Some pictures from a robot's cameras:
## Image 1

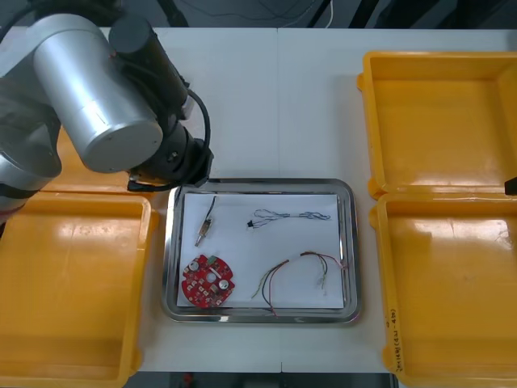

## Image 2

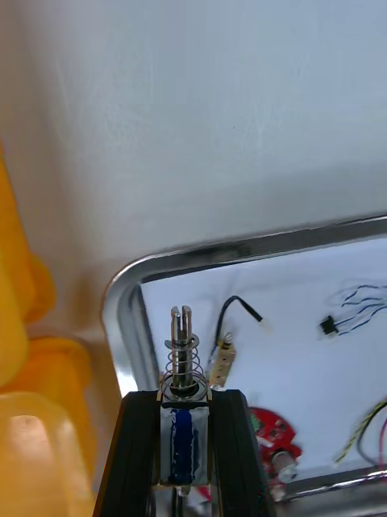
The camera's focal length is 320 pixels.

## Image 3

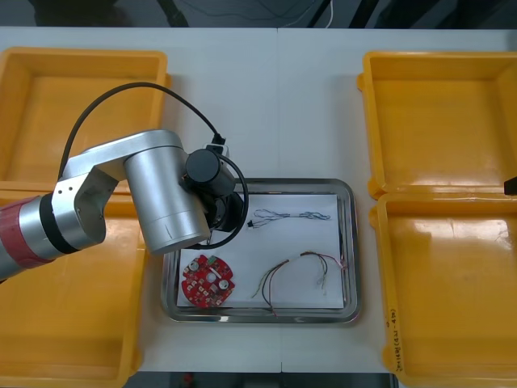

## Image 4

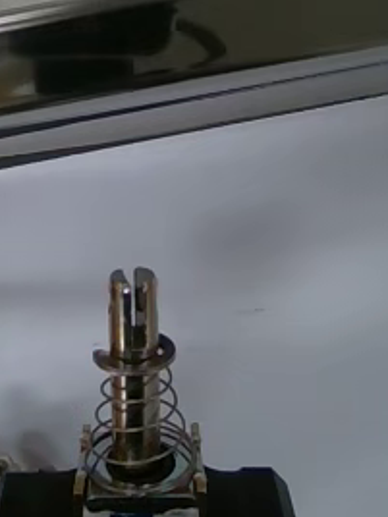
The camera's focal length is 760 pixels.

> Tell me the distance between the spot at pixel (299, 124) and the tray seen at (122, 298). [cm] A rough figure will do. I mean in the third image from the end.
15 cm
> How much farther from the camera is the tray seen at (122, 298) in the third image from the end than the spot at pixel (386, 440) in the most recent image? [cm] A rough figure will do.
4 cm
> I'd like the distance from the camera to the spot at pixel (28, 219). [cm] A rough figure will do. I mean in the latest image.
12 cm
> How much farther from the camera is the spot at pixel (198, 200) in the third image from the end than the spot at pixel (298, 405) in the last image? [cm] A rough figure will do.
6 cm
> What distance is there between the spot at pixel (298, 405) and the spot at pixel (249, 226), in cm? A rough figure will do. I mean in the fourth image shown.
4 cm
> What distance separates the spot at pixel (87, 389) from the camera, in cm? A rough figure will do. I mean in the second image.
24 cm
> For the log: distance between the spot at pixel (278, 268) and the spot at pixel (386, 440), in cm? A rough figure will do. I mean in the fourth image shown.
4 cm
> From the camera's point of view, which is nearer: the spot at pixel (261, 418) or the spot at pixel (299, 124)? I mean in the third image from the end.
the spot at pixel (299, 124)
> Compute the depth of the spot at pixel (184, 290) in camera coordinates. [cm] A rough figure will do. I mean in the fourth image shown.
13 cm
